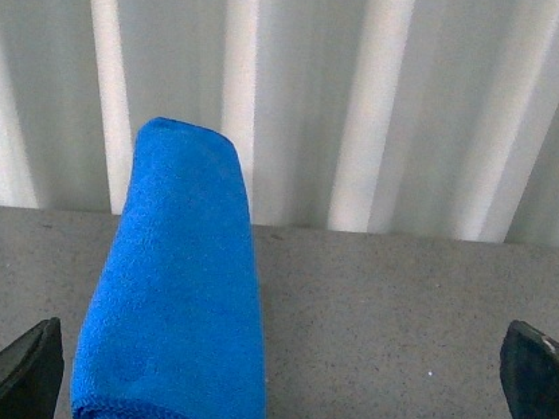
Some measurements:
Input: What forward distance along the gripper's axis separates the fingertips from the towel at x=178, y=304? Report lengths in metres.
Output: ~0.173 m.
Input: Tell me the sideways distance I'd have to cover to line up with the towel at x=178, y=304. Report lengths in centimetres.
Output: Left 3.8 cm.
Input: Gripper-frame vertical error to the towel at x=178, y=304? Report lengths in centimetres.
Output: Down 12.5 cm.
